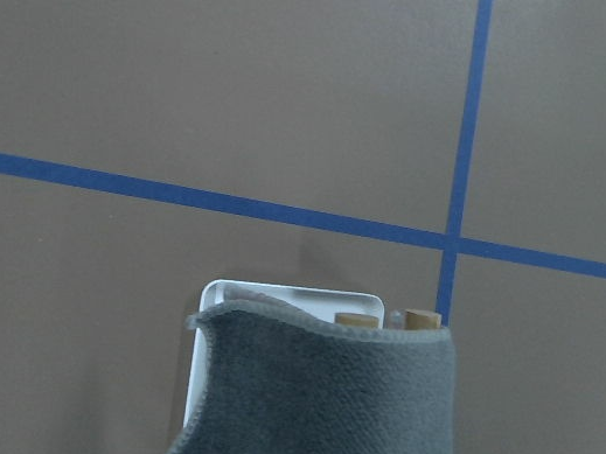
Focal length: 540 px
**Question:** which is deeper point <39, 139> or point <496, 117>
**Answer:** That would be point <496, 117>.

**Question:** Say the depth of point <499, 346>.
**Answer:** 34.8cm, roughly.

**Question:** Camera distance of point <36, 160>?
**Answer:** Depth: 27.1cm.

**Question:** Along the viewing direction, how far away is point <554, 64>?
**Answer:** 36.5cm.

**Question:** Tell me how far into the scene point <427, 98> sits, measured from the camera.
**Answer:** It's 33.6cm away.

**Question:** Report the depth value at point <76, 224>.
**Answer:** About 27.6cm.

